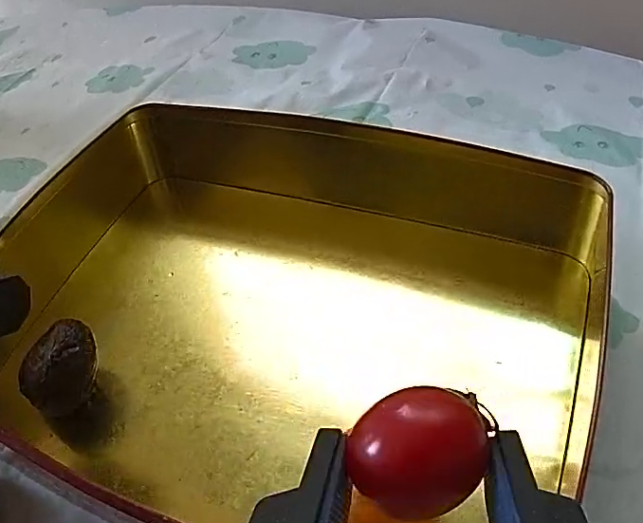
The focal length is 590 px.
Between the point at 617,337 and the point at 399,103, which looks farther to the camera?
the point at 399,103

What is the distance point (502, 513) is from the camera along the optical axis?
0.295ft

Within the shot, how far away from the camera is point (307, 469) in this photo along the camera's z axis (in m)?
0.102

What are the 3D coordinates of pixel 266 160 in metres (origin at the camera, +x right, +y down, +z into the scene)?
(-0.027, -0.049, 0.283)

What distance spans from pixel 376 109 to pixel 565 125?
117 millimetres

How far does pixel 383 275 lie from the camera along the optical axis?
0.828ft

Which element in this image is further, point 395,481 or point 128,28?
point 128,28

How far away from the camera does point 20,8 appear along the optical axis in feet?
2.711

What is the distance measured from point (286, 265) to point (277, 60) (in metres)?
0.219

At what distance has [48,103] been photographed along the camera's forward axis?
426 mm

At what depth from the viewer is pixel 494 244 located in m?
0.258

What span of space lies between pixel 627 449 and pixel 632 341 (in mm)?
52

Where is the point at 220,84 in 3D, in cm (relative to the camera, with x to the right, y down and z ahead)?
(-7.5, -12.6, 40.3)

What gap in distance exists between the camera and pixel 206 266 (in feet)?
0.886

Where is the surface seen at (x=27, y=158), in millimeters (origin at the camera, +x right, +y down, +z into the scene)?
(-207, -73, 368)

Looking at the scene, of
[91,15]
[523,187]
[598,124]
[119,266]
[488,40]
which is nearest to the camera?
[523,187]

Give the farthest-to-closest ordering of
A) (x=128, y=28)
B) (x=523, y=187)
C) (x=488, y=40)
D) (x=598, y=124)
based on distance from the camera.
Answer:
(x=128, y=28), (x=488, y=40), (x=598, y=124), (x=523, y=187)

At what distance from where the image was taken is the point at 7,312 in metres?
0.171

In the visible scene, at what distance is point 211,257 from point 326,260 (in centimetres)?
5.6

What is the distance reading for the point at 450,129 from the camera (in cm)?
33.3

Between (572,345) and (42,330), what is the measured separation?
0.234 metres

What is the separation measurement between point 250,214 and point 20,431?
151 millimetres

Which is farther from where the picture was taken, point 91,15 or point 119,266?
point 91,15
